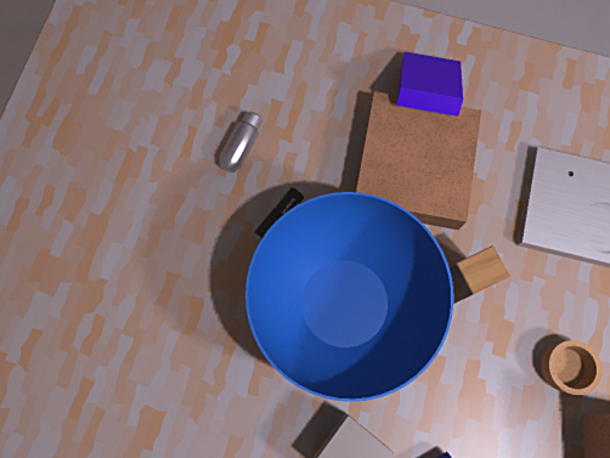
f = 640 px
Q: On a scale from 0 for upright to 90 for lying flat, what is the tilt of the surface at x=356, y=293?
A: around 90°
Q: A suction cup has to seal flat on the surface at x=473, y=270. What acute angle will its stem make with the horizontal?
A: around 90°
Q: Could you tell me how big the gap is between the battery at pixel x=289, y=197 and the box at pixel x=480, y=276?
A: around 13 centimetres
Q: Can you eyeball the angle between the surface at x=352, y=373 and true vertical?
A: around 40°
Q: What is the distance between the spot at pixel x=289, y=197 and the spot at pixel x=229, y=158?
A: around 6 centimetres
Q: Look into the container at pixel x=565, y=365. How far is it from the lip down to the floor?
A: around 2 centimetres
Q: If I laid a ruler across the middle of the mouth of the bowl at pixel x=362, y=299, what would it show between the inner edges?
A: around 14 centimetres
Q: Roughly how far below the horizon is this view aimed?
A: around 78°
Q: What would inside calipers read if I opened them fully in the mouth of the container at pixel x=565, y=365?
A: around 3 centimetres
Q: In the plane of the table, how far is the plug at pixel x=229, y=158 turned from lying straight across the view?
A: around 65°
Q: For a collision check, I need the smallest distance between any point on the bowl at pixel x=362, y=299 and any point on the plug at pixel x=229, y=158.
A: around 8 centimetres
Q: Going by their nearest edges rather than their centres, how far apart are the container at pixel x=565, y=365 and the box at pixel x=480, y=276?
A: around 7 centimetres
